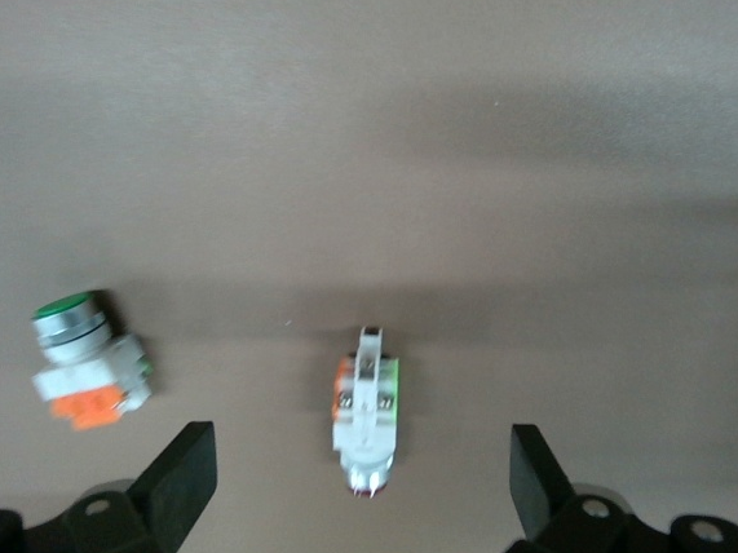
Longest side of the thing near (x=365, y=411) — how long? In mm, please.
86 millimetres.
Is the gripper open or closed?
The gripper is open, with its two black fingers spread apart.
What's the camera depth reading for the thing near (x=365, y=411)? In mm, please.
235 millimetres.
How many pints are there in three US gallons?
24 pints
I need the width of the thing near (x=365, y=411). In mm, please.
31 millimetres.
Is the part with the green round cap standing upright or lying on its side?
It is lying on its side.
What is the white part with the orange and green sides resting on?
It is resting on a plain greyish-brown surface.
